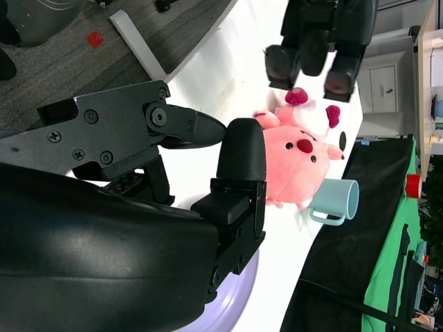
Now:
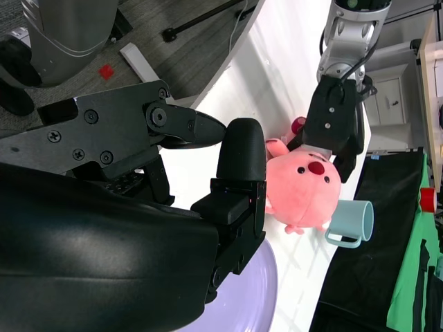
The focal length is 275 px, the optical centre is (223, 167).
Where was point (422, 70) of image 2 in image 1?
[419, 58]
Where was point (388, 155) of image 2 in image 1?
[378, 141]
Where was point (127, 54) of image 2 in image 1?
[117, 23]
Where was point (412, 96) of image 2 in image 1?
[406, 84]
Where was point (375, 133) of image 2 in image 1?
[367, 120]
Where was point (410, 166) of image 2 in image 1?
[398, 152]
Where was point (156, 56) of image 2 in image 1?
[148, 26]
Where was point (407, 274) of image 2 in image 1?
[387, 256]
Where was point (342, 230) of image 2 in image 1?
[327, 208]
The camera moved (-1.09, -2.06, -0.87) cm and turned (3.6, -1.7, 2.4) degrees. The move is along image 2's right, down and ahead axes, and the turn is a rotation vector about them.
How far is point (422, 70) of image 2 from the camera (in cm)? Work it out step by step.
In image 1: (419, 58)
Lens distortion: small
With the camera's turn undone = (419, 58) rotated by (-3.6, 1.7, -2.4) degrees = (422, 67)
Disparity in y = 67 - 70 = -3 px, too small to triangulate
Depth by eye ≈ 201.3 cm
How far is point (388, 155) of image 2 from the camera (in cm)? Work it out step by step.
In image 1: (378, 141)
Lens distortion: small
With the camera's turn undone = (378, 141) rotated by (-3.6, 1.7, -2.4) degrees = (387, 151)
Disparity in y = 151 - 155 = -4 px, too small to triangulate
Depth by eye ≈ 128.9 cm
